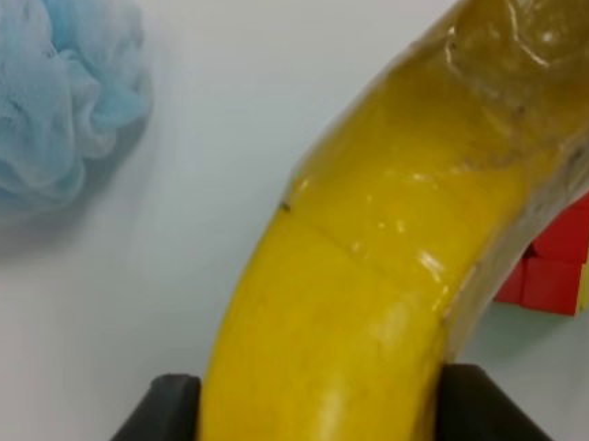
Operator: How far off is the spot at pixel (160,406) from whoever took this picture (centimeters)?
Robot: From the lens, the spot at pixel (160,406) is about 10 centimeters away.
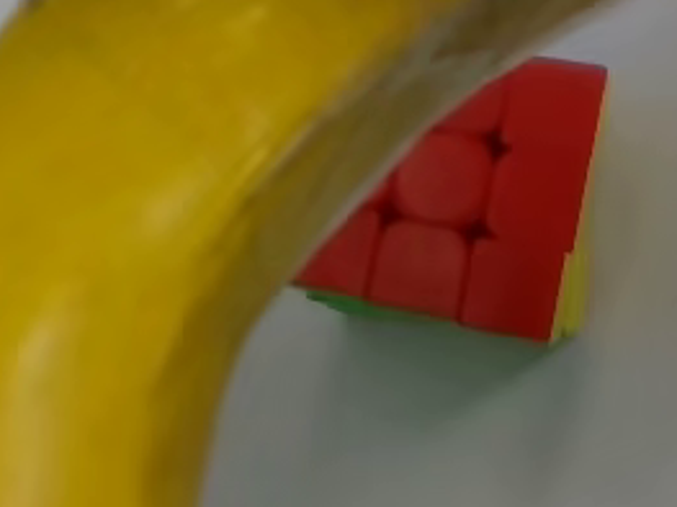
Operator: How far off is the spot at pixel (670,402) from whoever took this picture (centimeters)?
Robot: From the lens, the spot at pixel (670,402) is about 36 centimeters away.
